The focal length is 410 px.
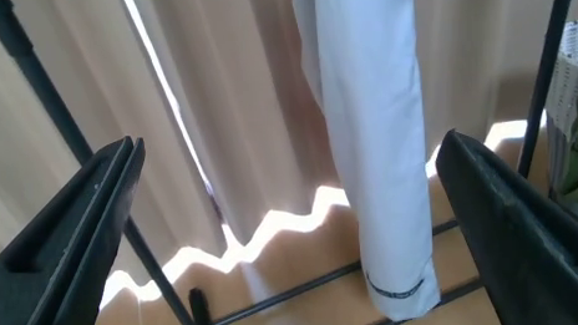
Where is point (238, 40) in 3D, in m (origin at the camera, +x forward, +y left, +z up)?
(0.699, 0.089, 0.212)

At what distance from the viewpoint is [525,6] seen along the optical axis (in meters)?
0.864

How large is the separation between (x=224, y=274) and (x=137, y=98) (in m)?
0.500

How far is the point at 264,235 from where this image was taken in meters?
1.027

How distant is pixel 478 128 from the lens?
105.1cm

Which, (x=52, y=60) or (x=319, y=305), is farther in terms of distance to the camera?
(x=319, y=305)

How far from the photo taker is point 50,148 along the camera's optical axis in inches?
27.45

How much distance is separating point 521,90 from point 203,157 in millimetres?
767

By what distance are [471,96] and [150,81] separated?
719mm

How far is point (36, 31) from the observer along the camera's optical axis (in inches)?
23.66

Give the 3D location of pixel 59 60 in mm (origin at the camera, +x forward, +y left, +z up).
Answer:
(637, 378, 168)

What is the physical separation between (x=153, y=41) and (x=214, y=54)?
0.104 meters

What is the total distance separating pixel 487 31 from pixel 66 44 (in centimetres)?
81.4

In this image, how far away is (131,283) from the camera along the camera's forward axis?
997mm

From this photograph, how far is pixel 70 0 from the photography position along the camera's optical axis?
1.924 feet

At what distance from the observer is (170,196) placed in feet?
2.817

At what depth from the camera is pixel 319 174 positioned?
0.963 meters

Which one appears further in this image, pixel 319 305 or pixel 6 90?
pixel 319 305

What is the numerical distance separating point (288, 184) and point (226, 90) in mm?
292

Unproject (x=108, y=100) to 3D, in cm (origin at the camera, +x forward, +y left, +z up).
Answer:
(69.7, 32.0, 11.1)

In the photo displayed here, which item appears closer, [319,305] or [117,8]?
[117,8]
